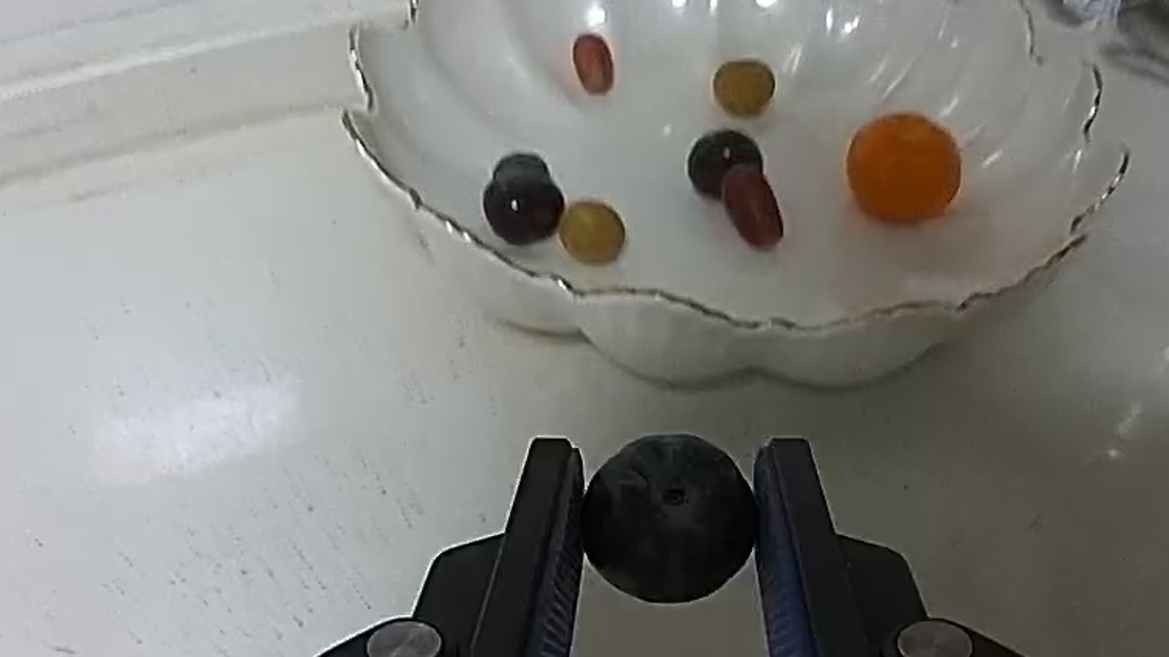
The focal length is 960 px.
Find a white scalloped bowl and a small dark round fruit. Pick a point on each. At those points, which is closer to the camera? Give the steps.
White scalloped bowl: pixel (465, 84), depth: about 39.1 cm
Small dark round fruit: pixel (664, 510), depth: about 11.4 cm
Depths: 11.4 < 39.1
Closer: small dark round fruit
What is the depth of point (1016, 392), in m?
0.31
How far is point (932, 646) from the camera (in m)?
0.07
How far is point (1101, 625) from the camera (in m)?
0.24
